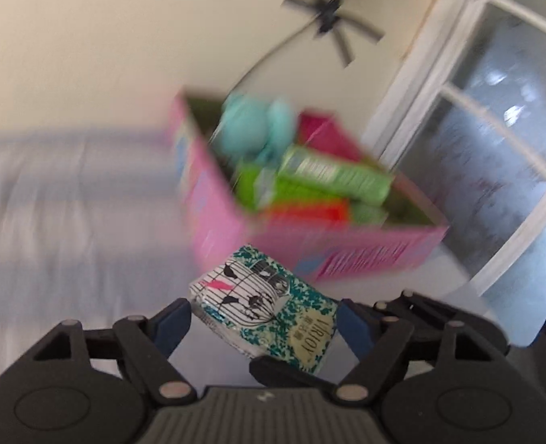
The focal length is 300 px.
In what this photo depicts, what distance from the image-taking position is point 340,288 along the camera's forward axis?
287mm

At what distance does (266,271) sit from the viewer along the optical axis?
0.510 ft

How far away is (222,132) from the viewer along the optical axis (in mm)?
343

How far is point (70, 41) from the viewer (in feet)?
0.84

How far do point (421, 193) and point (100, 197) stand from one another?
621 mm

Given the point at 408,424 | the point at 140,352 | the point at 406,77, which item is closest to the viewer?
the point at 408,424

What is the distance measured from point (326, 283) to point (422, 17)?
0.62 metres

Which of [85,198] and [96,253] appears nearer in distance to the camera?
[96,253]

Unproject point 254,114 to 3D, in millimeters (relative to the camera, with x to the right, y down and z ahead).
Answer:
(-21, -129, 345)

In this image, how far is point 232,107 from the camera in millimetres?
341

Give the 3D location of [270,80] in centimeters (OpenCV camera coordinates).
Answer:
(-0.2, -23.3, 45.7)

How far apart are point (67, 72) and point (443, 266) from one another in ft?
1.99

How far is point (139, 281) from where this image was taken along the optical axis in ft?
0.67

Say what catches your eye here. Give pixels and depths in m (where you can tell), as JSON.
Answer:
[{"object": "frosted window", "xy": [512, 143]}, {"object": "striped bedsheet", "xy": [49, 216], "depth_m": 0.209}]

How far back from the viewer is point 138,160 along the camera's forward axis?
329 mm

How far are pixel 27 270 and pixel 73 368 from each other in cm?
16.7

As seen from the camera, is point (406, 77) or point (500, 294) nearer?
point (500, 294)

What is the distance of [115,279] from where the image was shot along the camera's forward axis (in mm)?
197
